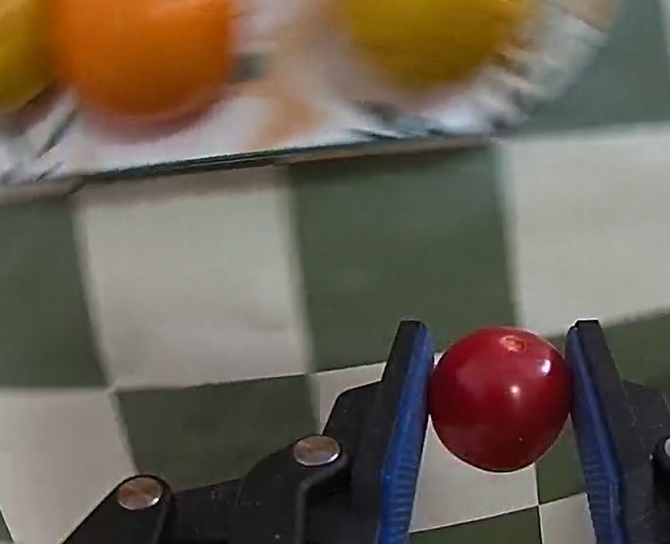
How far is the spot at pixel (240, 329) to the spot at pixel (137, 94)? In centimeters, please. -> 9.5 cm.
quick check: the spot at pixel (67, 209) or the spot at pixel (137, 94) closer to cam? -> The spot at pixel (137, 94).
So how far away from us is the spot at pixel (28, 117) in this picture? In centimeters, please. -> 19.3 cm.
Which is farther out, the spot at pixel (468, 48) or the spot at pixel (240, 329)? -> The spot at pixel (240, 329).
